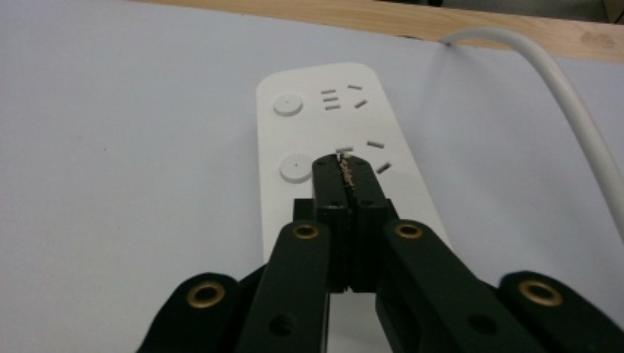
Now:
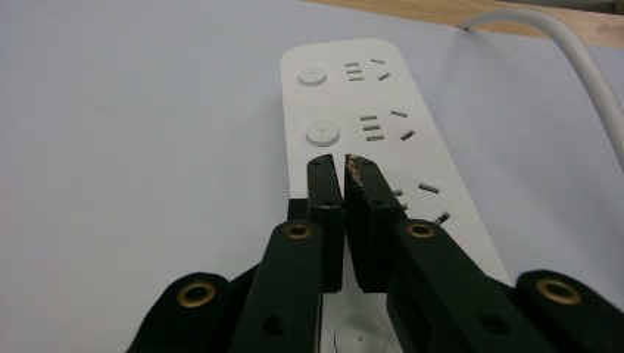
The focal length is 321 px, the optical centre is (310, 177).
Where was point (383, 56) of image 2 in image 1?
[360, 81]
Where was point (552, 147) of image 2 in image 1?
[536, 168]
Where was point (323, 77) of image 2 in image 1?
[298, 106]
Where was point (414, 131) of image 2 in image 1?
[390, 163]
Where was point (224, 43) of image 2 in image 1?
[205, 67]
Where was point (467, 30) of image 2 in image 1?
[449, 45]
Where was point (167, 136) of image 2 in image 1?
[145, 168]
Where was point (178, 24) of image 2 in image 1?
[160, 48]
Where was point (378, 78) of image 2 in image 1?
[355, 106]
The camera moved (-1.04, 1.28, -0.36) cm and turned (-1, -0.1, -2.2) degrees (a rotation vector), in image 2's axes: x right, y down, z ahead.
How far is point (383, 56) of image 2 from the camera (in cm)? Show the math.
Same point in image 1: (360, 81)
Lens distortion: small
With the camera's turn undone = (360, 81) rotated by (1, 0.1, 2.2) degrees = (365, 77)
Parallax in y = 77 - 56 = 21 px
Pixels from centre = 77 - 177 = -100 px
Depth = (focal length * move down - pixels from centre * move ahead) / parallax = (321 * 1.28 - (-100) * (-0.36)) / 21 = (410.88 - 36) / 21 = 374.88 / 21 = 17.9 cm
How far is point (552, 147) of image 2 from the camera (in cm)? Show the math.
Same point in image 1: (536, 168)
Lens distortion: small
With the camera's turn undone = (536, 168) rotated by (1, 0.1, 2.2) degrees = (537, 171)
Parallax in y = 171 - 147 = 24 px
Pixels from centre = 171 - 177 = -6 px
Depth = (focal length * move down - pixels from centre * move ahead) / parallax = (321 * 1.28 - (-6) * (-0.36)) / 24 = (410.88 - 2.16) / 24 = 408.72 / 24 = 17.0 cm
